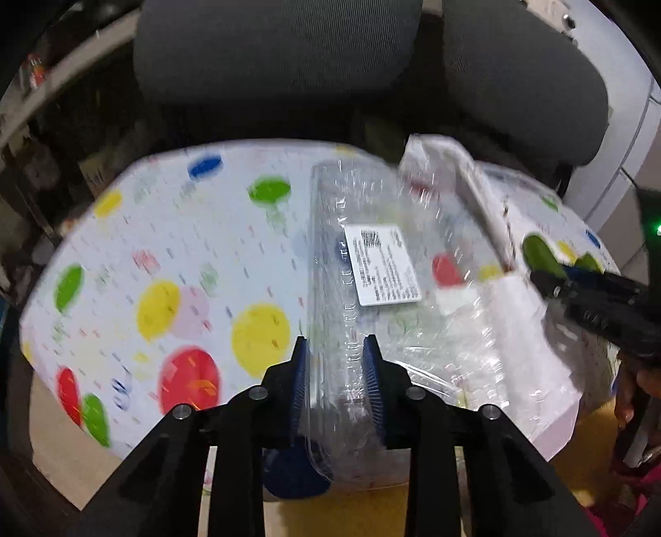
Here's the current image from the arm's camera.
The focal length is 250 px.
Tell which is farther away: the desk at (x=165, y=255) or pixel (x=155, y=390). Reply in plain English.
In terms of distance to the camera, between the desk at (x=165, y=255) and pixel (x=155, y=390) the larger belongs to the desk at (x=165, y=255).
Does pixel (x=199, y=114) appear closer to the camera than pixel (x=181, y=191) in this picture? (Y/N)
N.
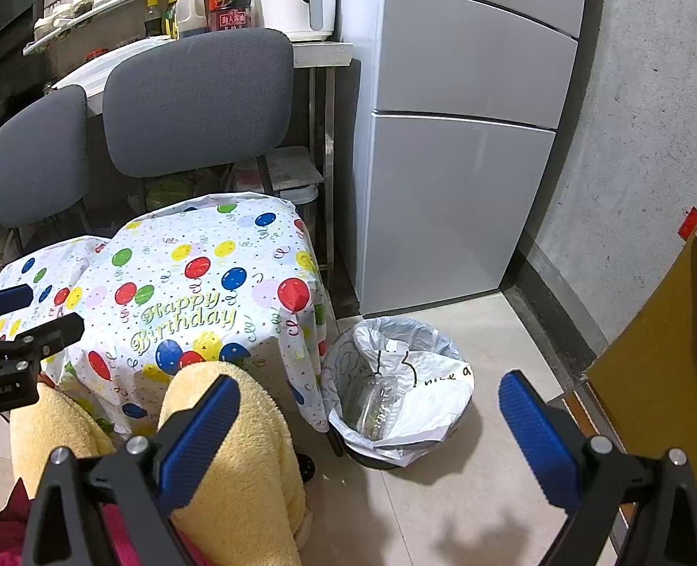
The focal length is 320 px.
Tell which is farther away: the waste bin at (x=401, y=397) or pixel (x=389, y=197). Reply in plain English.
In terms of distance to the camera, between the waste bin at (x=401, y=397) and pixel (x=389, y=197) the larger belongs to pixel (x=389, y=197).
Does pixel (x=393, y=85) appear closer to the camera than pixel (x=518, y=384) in this picture? (Y/N)
N.
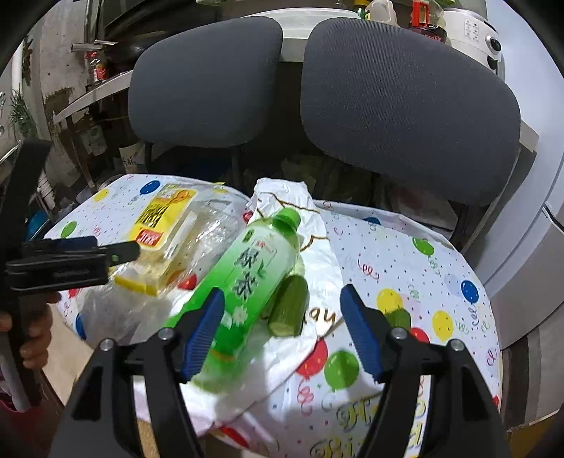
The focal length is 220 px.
Tell which is farther away: pixel (x=342, y=164) or the green tea bottle at (x=254, y=275). Reply in plain English.
In terms of distance to the camera, between pixel (x=342, y=164) and the green tea bottle at (x=254, y=275) the larger belongs to pixel (x=342, y=164).
Does the wrapper at (x=159, y=226) appear closer to the camera than the white plastic bag at (x=317, y=254) in this picture? (Y/N)
Y.
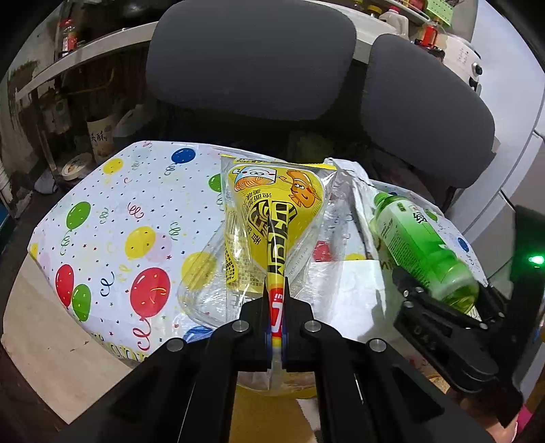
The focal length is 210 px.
Tell which is farther away: the balloon-print bench at (x=112, y=218) or pixel (x=260, y=164). Reply in plain English.
In terms of distance to the camera, between the balloon-print bench at (x=112, y=218) and pixel (x=260, y=164) the larger belongs to the balloon-print bench at (x=112, y=218).
Does pixel (x=305, y=87) appear closer to the camera than the yellow snack bag at (x=273, y=218) in this picture? (Y/N)
N.
